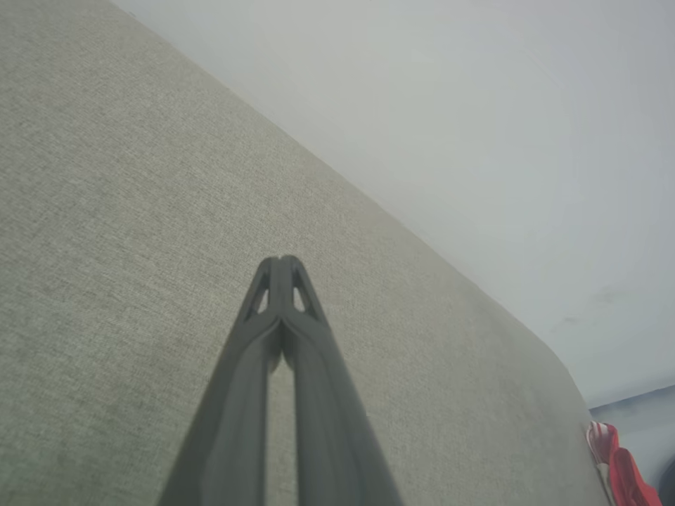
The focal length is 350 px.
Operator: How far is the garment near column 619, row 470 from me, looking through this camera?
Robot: The garment near column 619, row 470 sits about 0.472 meters away.
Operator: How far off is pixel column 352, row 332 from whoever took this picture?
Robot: Maybe 0.274 meters.
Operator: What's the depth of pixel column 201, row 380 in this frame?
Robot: Approximately 0.173 meters.
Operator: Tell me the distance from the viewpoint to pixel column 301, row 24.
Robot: I'd say 0.489 meters.
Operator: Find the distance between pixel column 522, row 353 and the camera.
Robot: Approximately 0.520 meters.
